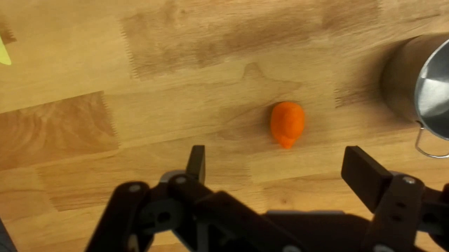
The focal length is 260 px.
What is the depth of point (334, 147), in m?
0.30
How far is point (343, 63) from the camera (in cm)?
27.2
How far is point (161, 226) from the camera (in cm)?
11.5
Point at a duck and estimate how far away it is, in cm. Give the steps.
Pixel: (288, 123)
Opposite edges: (287, 101), (287, 148)
Size in pixels = 148 − 101 = 47 px
Real size ≈ 5.1 cm
Depth = focal length × real size ÷ size in pixels = 260 × 5.1 ÷ 47 = 28.2 cm
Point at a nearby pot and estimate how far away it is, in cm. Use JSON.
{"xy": [403, 84], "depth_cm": 22.9}
